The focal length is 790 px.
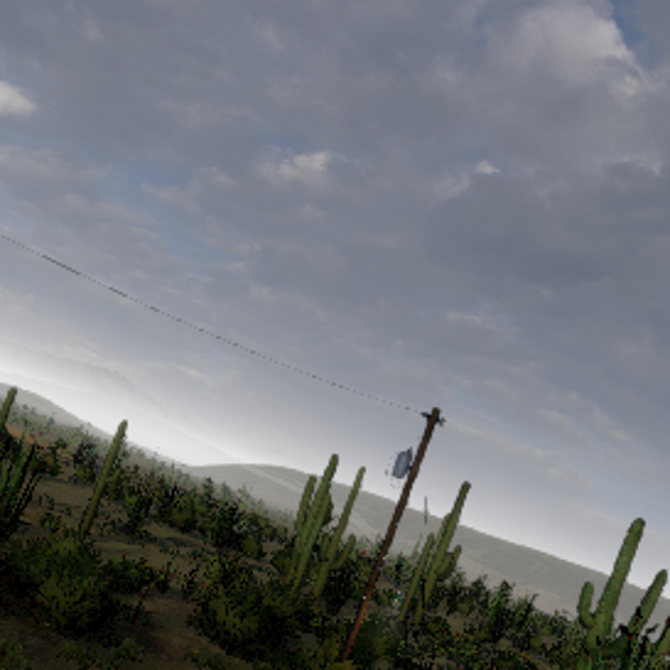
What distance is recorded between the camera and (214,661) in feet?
57.2

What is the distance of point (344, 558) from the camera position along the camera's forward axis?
109ft

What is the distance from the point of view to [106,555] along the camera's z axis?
31.5m

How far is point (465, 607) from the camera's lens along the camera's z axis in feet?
254

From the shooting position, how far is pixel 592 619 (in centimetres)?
2374

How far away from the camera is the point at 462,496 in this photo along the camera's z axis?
4911 cm

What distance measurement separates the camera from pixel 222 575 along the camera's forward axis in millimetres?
33493

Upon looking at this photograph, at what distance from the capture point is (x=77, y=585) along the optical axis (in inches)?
603

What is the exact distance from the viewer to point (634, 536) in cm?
2433
